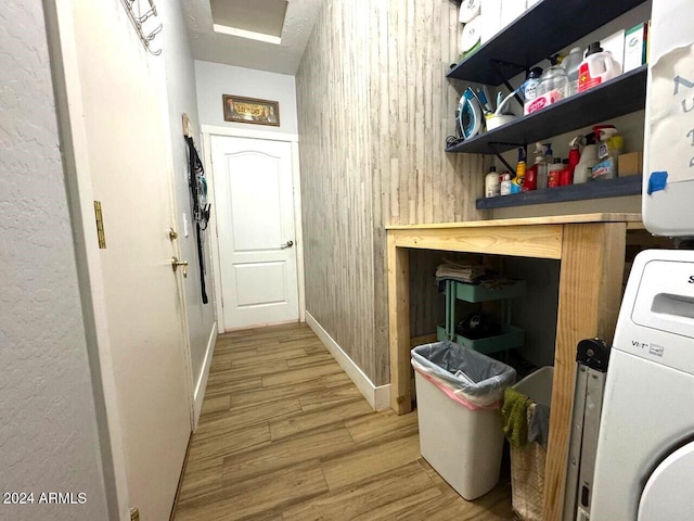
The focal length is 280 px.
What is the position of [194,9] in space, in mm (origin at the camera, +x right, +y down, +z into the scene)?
(-1117, -1841, 2043)

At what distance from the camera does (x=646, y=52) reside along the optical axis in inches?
36.1

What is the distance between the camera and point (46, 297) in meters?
0.45

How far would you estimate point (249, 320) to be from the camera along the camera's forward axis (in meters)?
3.00

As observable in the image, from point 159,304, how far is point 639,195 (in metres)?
1.90

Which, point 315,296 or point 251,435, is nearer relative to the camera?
point 251,435

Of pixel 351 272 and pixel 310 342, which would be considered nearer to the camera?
pixel 351 272

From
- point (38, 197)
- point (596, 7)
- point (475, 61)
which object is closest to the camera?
point (38, 197)

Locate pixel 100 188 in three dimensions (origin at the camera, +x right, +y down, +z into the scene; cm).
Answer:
(-59, -17, 67)

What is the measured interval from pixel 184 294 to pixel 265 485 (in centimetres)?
95

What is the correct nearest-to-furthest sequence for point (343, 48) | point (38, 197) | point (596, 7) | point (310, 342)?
point (38, 197)
point (596, 7)
point (343, 48)
point (310, 342)

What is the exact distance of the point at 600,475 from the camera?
20.3 inches

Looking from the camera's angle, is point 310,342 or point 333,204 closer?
point 333,204

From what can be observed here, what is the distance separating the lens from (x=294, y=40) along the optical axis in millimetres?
2412

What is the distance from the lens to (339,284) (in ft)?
6.82

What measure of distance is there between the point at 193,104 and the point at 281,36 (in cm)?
95

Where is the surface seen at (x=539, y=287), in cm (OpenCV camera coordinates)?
(111, 15, 161)

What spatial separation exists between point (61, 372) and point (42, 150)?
0.38 m

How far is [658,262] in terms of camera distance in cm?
46

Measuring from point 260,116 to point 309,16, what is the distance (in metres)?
1.00

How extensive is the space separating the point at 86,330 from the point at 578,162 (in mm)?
1848

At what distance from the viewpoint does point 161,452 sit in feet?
3.15

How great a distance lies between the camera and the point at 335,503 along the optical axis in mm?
1049
